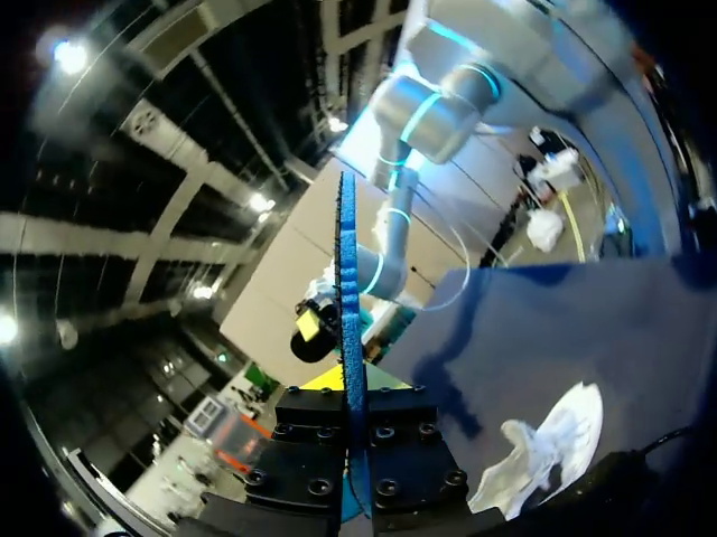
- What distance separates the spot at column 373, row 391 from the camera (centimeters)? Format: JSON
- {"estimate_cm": 8.3}
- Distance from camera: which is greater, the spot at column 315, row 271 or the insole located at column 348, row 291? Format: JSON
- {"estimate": "spot at column 315, row 271"}
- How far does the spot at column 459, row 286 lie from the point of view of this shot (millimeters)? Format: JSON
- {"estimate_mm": 876}
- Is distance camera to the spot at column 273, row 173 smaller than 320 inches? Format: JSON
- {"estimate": true}
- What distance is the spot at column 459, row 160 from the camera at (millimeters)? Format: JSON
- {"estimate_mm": 2169}
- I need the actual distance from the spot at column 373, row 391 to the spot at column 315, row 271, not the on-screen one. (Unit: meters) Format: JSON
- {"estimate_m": 2.326}
